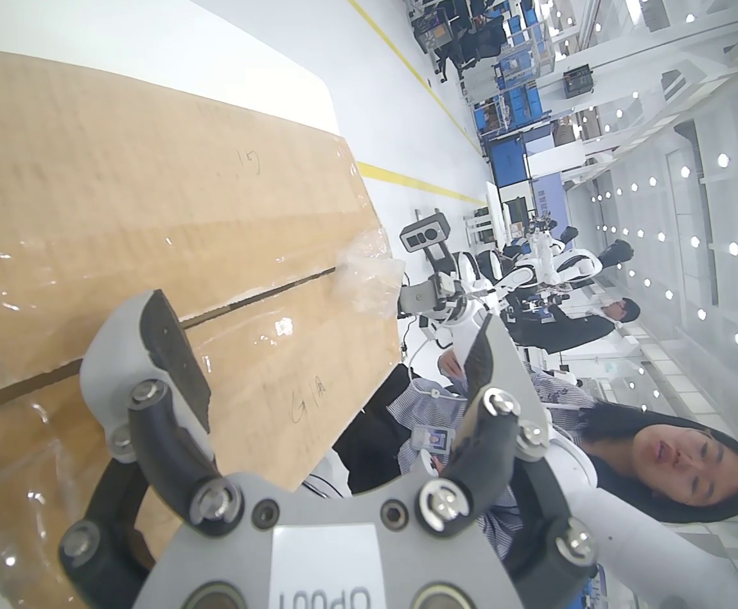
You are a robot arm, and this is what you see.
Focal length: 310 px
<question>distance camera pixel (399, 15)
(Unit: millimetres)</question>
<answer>about 3569 mm</answer>
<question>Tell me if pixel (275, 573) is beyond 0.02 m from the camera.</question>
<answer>yes</answer>
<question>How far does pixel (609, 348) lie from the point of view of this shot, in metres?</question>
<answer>about 6.050 m</answer>
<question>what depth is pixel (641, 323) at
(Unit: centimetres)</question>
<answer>about 612.6 cm</answer>
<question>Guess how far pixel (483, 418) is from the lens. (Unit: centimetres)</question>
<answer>about 7.8 cm</answer>
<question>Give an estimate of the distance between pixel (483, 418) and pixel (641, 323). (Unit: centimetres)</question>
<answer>about 798.7 cm</answer>
